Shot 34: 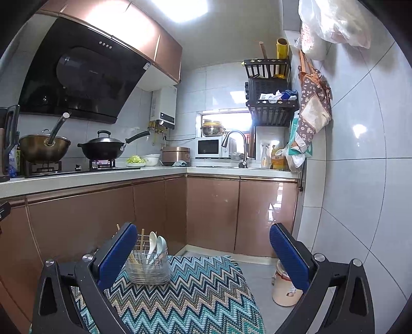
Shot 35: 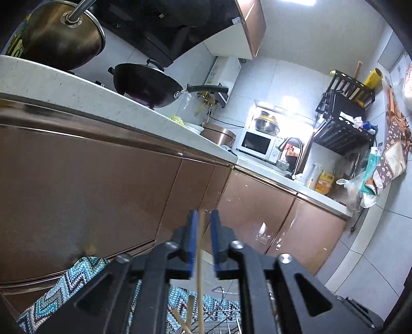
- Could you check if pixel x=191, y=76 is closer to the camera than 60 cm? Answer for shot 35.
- No
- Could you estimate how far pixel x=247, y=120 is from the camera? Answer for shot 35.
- 153.4 cm
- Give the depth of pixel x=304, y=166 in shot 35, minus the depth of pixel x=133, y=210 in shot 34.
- 50.7 cm
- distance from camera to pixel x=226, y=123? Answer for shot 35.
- 160.9 cm
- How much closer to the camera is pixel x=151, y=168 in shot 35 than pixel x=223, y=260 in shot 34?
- 21.8 cm
